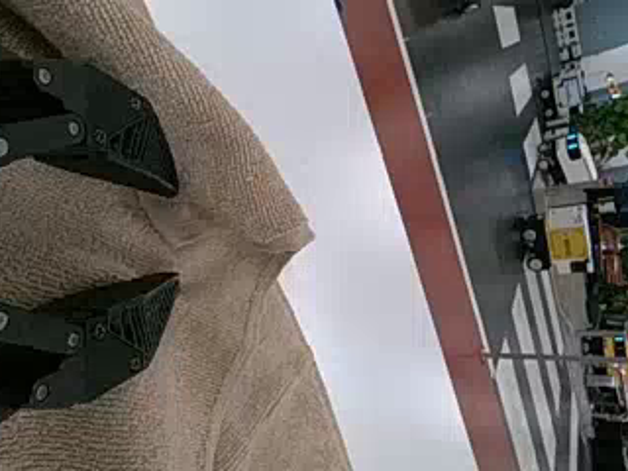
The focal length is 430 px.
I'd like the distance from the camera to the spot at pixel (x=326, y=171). 33.7 centimeters.
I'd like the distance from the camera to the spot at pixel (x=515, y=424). 372.2 centimeters.
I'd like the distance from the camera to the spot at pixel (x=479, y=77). 440.5 centimeters.
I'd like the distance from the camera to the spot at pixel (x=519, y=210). 510.6 centimeters.
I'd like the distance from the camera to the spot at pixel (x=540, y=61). 870.5 centimeters.
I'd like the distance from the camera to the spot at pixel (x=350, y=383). 33.0 centimeters.
